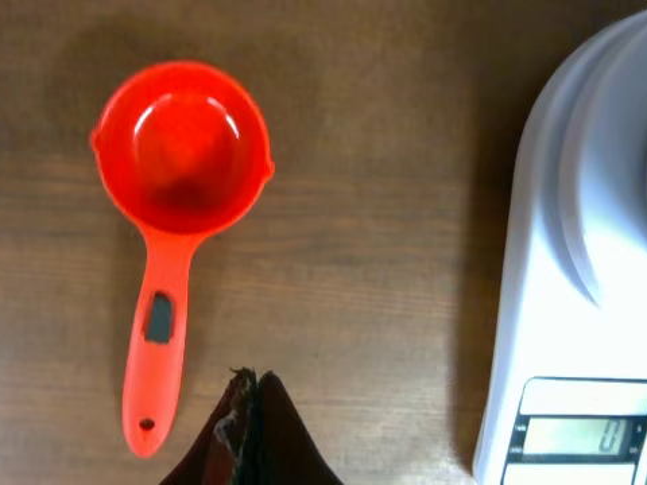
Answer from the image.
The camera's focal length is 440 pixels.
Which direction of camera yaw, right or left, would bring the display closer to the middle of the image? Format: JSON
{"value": "right"}
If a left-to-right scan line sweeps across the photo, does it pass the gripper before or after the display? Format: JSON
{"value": "before"}
